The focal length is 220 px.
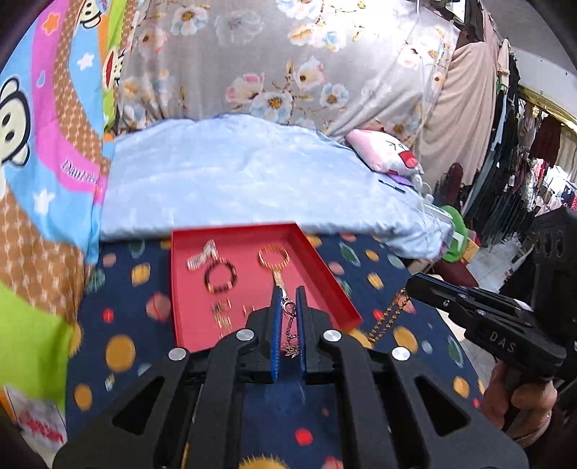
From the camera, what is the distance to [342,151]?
1.121 m

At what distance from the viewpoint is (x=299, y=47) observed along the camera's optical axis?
77.9cm

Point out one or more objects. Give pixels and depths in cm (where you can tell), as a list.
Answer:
- pink plush (382,148): 101.0 cm
- dark bead bracelet (220,276)
- gold watch (275,262): 41.2 cm
- red charm (290,334)
- light blue pillow (234,180): 56.2 cm
- red tray (335,289): 33.8 cm

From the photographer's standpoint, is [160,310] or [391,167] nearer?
[160,310]

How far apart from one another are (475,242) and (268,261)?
2.615 meters

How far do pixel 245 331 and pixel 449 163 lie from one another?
1.572 m

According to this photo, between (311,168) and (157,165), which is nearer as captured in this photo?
(157,165)

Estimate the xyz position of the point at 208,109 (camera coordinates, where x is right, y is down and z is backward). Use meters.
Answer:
(-0.401, -0.626, -0.935)

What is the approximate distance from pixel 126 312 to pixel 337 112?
4.198 ft

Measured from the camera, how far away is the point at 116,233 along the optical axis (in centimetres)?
32.8

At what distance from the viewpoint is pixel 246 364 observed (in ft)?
0.224

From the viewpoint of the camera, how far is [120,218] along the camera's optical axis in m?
0.344

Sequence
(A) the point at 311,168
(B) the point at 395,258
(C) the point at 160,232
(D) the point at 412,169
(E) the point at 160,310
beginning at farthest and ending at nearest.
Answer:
(D) the point at 412,169 > (A) the point at 311,168 > (B) the point at 395,258 > (C) the point at 160,232 > (E) the point at 160,310

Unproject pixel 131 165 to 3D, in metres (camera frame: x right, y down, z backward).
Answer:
(-0.456, -0.199, -0.504)

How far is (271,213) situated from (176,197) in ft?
0.715

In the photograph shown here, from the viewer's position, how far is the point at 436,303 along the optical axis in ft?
0.443

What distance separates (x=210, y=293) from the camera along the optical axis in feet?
1.064

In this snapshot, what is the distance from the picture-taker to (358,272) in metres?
0.443
